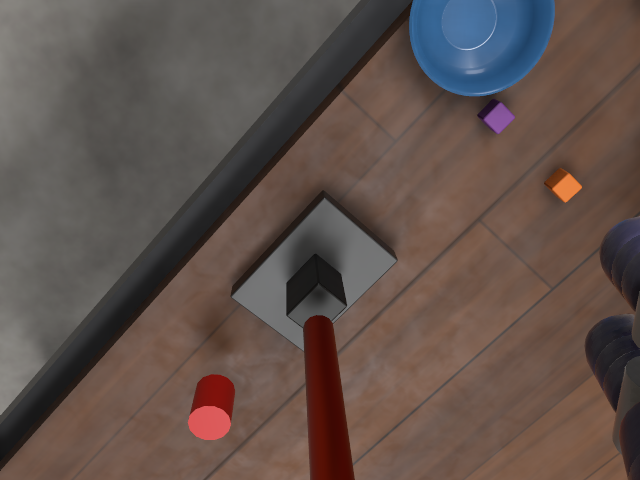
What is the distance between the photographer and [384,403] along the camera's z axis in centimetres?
68.0

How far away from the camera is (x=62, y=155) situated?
4.606 ft

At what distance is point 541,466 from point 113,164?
3.698 ft

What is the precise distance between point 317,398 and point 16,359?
4.846 ft

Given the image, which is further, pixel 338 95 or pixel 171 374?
pixel 171 374

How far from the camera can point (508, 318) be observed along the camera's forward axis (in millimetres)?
646

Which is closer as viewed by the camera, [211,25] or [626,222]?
[626,222]

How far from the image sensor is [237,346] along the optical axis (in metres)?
0.642

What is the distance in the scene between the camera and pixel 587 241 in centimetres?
61.5

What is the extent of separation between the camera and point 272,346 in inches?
25.34

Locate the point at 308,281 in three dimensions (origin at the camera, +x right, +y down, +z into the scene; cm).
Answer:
(-1.0, 3.8, 53.9)

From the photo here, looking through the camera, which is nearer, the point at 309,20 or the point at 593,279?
the point at 593,279

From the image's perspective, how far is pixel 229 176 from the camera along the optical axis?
622 millimetres

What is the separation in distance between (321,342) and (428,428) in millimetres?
307

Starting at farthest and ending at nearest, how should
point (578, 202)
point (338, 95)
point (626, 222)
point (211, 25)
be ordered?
point (211, 25), point (578, 202), point (338, 95), point (626, 222)

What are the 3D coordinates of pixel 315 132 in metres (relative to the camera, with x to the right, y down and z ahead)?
(-0.004, -0.101, 0.558)

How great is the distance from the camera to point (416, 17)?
0.497 meters

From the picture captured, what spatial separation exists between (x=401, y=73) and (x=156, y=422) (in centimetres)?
46.2

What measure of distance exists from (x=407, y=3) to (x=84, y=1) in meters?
0.972

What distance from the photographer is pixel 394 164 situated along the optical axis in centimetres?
57.4

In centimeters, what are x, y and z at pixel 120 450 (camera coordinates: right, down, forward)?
(-23.0, 24.3, 68.6)

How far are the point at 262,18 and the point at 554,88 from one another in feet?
2.963

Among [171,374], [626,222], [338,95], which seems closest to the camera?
[626,222]
